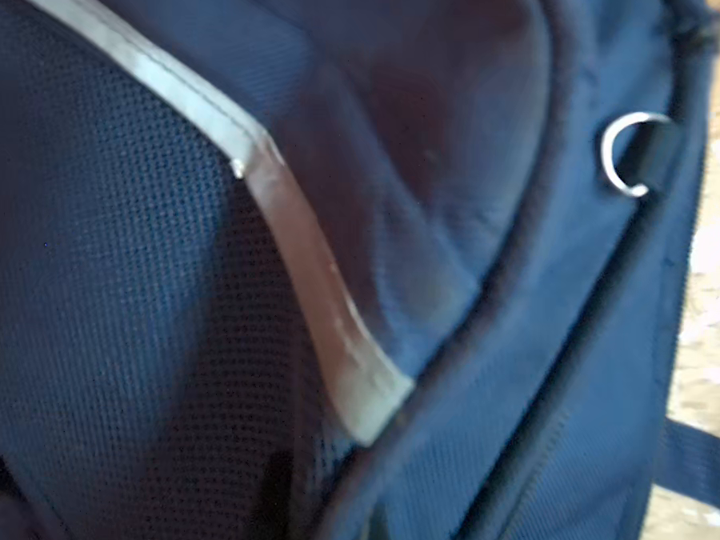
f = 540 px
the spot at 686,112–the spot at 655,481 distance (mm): 191
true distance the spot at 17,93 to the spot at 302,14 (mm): 71
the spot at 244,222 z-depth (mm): 88
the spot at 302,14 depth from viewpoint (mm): 79
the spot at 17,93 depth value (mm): 106
